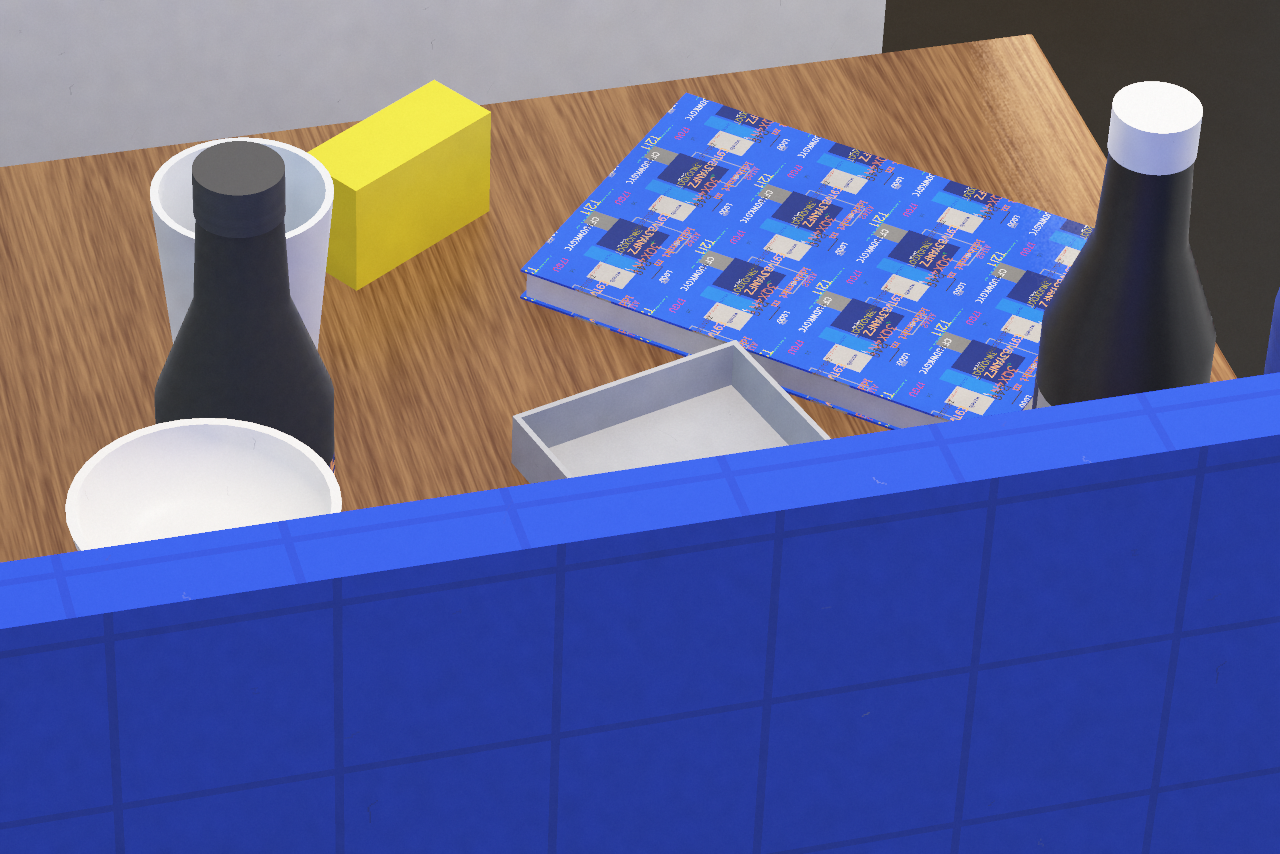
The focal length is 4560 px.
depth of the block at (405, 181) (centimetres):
179
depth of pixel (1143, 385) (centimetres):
155
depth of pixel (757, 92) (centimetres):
192
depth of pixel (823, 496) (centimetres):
95
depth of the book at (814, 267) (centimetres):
180
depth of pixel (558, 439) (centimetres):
172
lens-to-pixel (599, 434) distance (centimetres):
173
